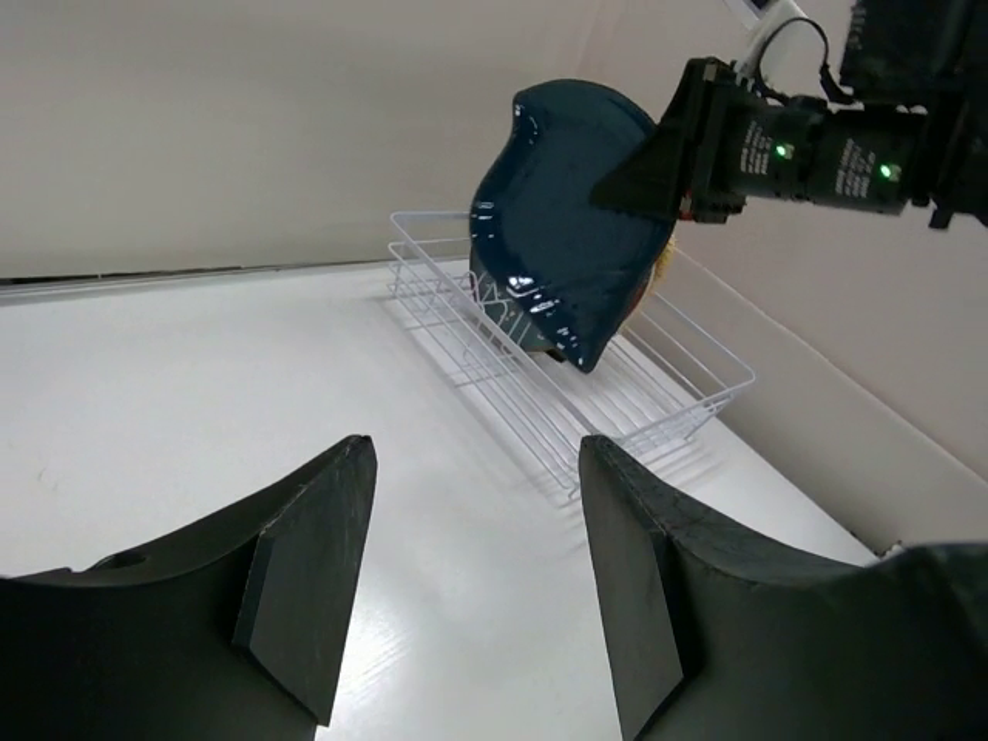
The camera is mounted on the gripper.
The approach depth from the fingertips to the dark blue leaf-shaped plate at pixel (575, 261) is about 280 mm.
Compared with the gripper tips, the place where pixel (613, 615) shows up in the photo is lower.
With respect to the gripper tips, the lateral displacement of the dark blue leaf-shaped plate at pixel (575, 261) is 65 mm to the right.
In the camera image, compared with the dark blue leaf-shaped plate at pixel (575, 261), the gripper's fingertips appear lower.
